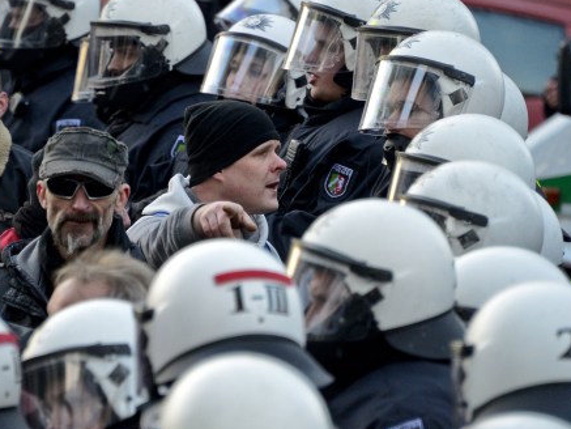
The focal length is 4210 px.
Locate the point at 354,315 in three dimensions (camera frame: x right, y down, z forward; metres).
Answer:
(0.18, 0.26, 11.02)

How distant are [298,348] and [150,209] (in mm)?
5643

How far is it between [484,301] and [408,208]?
560mm

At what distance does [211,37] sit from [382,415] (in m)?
14.5

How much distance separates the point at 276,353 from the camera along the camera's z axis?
32.8ft

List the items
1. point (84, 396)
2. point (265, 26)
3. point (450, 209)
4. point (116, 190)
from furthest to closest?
1. point (265, 26)
2. point (116, 190)
3. point (450, 209)
4. point (84, 396)

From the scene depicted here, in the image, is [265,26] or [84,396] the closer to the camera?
[84,396]

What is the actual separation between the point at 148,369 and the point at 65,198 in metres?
4.87

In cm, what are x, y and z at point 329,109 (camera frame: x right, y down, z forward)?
(18, -42, 1686)

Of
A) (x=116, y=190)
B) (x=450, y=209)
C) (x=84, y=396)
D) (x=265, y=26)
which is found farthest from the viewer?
(x=265, y=26)

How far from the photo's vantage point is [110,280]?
11.8 m

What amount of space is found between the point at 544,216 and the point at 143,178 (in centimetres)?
413

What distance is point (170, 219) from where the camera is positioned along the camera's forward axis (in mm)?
14595

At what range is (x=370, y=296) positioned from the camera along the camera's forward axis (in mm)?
10979

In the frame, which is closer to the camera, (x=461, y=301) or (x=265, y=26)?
(x=461, y=301)

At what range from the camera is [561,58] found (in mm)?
20429

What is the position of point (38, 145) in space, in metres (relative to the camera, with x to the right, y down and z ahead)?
(-1.17, -0.32, 19.94)

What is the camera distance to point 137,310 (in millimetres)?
10136

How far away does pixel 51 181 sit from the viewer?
1513 centimetres

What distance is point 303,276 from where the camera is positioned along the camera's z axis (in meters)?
11.0

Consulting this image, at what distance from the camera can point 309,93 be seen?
17.2 metres

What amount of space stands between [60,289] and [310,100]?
5283mm

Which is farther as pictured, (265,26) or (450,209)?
(265,26)
